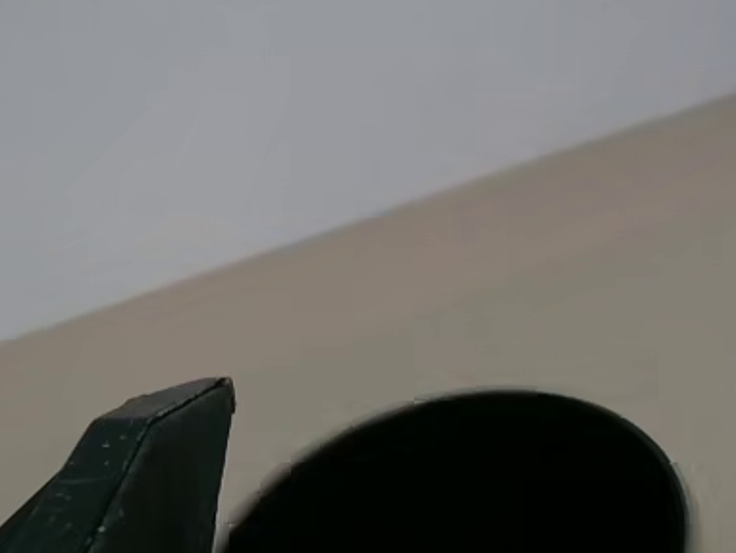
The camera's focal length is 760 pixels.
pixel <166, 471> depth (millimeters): 79
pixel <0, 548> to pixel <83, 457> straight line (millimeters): 11
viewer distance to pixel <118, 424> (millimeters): 79
